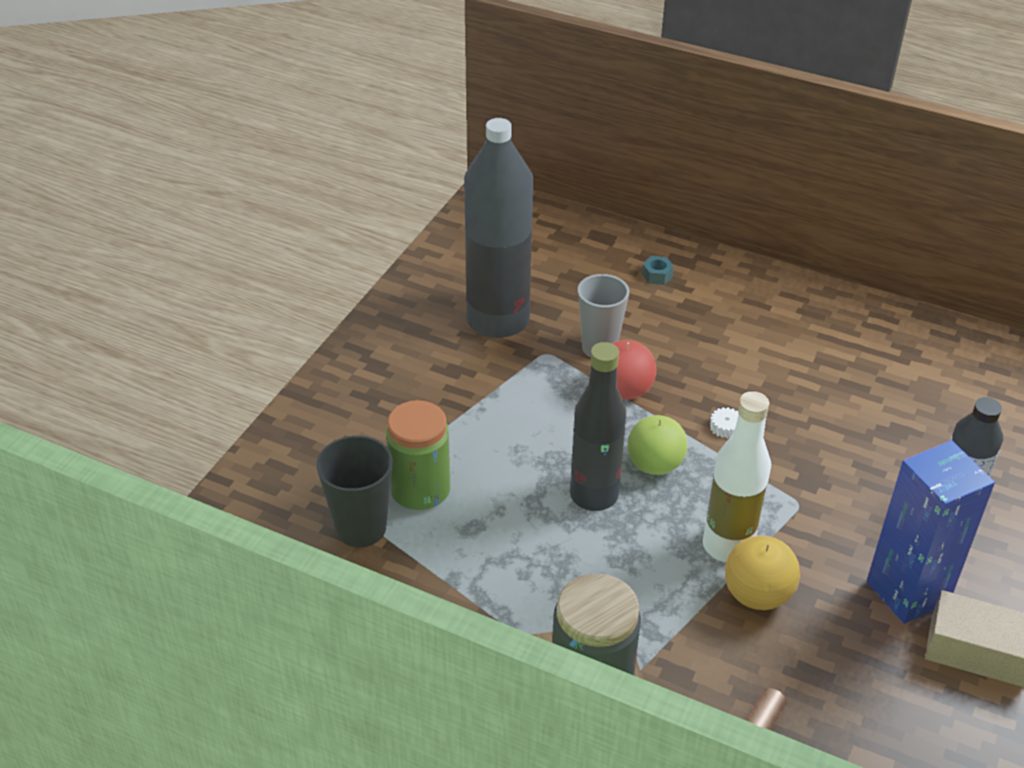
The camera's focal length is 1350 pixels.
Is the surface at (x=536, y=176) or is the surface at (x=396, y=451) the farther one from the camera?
surface at (x=536, y=176)
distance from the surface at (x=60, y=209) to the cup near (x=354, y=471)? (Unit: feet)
7.8
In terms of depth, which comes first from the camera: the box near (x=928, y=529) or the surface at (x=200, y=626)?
surface at (x=200, y=626)
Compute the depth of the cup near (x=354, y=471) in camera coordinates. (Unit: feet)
5.2
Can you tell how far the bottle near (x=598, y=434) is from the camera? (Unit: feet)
5.0
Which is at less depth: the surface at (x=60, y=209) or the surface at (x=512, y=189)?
surface at (x=512, y=189)
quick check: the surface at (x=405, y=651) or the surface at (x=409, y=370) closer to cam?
surface at (x=405, y=651)
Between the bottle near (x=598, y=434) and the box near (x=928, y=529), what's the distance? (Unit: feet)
1.2
